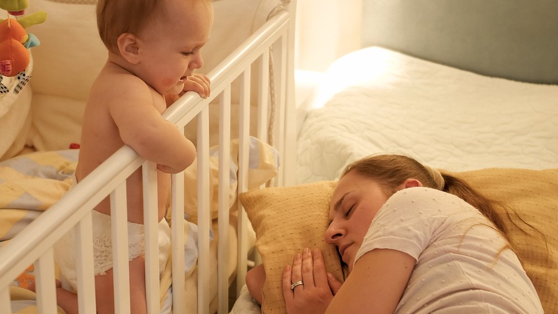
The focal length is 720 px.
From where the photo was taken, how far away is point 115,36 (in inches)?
48.9

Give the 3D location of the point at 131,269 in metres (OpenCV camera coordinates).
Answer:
(-0.27, 0.21, 1.31)

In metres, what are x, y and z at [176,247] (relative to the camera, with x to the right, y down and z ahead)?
(-0.18, 0.16, 1.29)

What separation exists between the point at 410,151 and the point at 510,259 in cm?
98

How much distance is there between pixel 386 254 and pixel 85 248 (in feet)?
1.47

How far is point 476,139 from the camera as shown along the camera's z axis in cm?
219

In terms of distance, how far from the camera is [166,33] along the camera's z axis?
1226 millimetres

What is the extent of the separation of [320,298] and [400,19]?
151 cm

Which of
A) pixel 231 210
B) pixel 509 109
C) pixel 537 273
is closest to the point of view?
pixel 537 273

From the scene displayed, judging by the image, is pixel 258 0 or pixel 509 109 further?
pixel 509 109

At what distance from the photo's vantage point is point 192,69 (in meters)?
1.34

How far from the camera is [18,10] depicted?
871mm

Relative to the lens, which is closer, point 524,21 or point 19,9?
point 19,9

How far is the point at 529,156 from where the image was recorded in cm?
210

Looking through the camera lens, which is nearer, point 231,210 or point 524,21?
point 231,210

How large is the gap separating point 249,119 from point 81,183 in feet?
2.57

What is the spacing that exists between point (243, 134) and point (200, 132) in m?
0.25

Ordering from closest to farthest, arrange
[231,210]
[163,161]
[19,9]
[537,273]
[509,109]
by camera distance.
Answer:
1. [19,9]
2. [163,161]
3. [537,273]
4. [231,210]
5. [509,109]

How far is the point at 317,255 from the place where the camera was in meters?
1.43

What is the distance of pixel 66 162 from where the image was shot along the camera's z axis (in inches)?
73.7

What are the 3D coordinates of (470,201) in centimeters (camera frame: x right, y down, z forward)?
(37, 9, 144)

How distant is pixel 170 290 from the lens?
1423 mm

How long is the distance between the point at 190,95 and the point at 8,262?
579 mm
